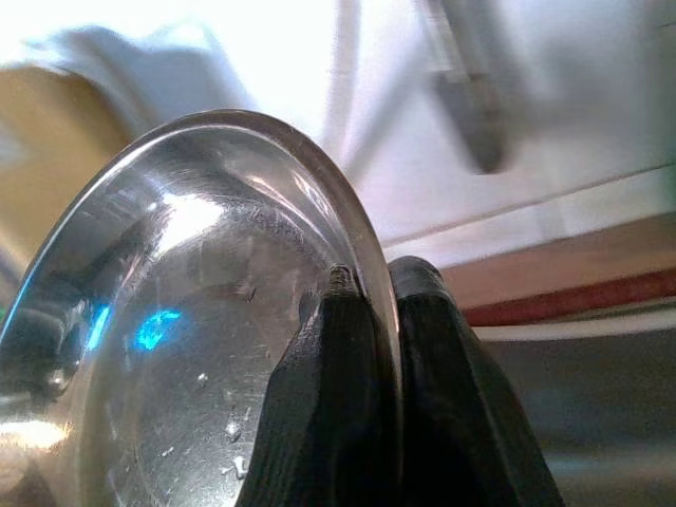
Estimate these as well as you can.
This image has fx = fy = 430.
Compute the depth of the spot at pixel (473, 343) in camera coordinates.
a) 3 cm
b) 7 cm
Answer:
b) 7 cm
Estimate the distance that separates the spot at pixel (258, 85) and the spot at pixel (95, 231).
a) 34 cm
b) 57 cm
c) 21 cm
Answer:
c) 21 cm
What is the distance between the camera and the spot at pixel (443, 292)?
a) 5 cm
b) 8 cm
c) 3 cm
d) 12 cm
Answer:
b) 8 cm
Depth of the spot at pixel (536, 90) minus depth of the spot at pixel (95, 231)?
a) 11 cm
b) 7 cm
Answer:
a) 11 cm
